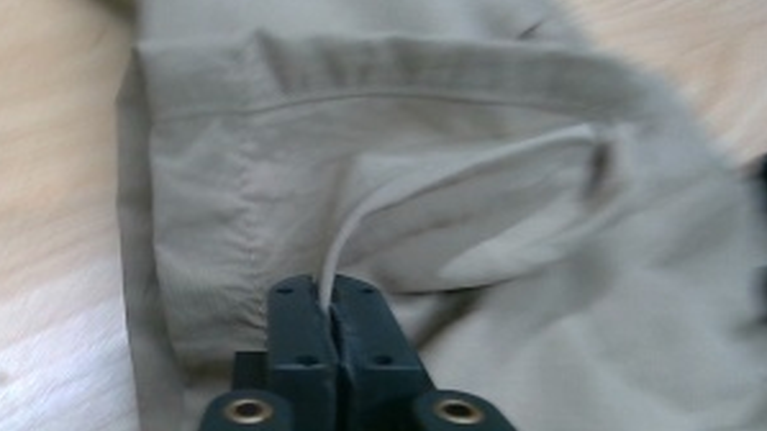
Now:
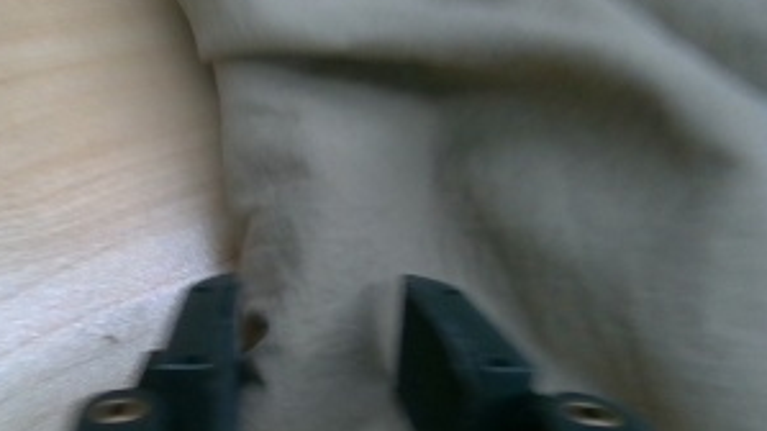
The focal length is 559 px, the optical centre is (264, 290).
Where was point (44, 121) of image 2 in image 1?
out of view
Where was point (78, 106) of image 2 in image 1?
out of view
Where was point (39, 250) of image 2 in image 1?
out of view
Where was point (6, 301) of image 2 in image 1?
out of view
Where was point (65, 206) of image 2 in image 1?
out of view
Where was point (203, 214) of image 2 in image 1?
[84, 263]
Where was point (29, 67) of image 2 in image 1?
out of view
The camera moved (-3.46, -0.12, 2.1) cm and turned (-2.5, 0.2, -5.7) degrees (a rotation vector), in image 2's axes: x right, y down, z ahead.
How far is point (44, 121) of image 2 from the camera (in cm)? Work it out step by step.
Match in image 1: out of view, so can't triangulate
Depth ~ 13.3 cm
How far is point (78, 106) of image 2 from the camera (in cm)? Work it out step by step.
Match in image 1: out of view, so can't triangulate
Depth ~ 13.7 cm
